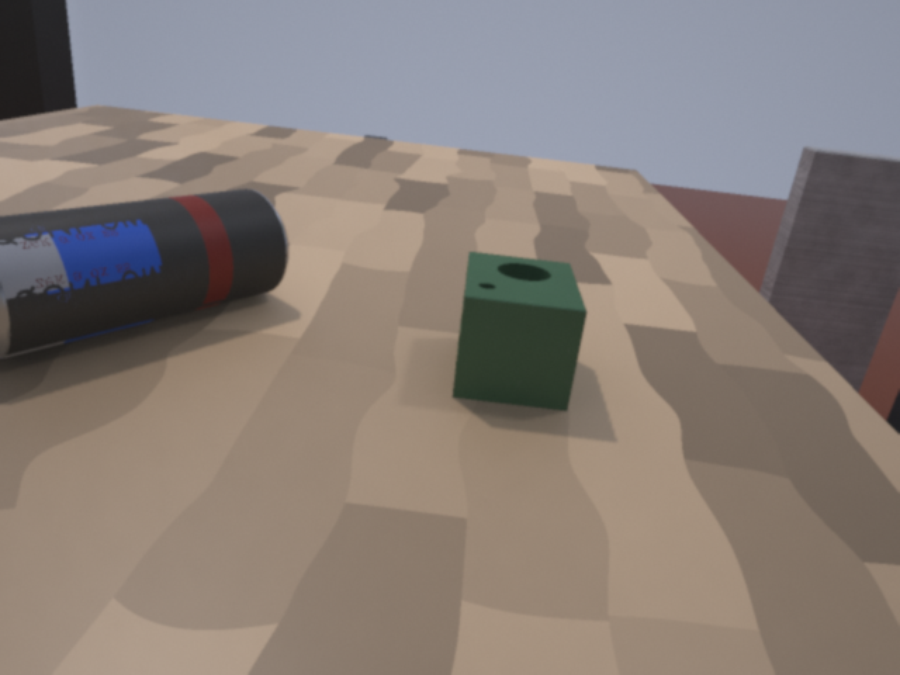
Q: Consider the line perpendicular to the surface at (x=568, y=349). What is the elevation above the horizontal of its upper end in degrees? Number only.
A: 0
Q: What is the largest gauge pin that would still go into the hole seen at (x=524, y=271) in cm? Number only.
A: 2.3
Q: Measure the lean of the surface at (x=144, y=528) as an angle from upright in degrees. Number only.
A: 90
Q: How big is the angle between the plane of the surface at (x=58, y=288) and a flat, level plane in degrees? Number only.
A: 79
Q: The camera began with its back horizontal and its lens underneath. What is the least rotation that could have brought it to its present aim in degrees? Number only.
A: 66
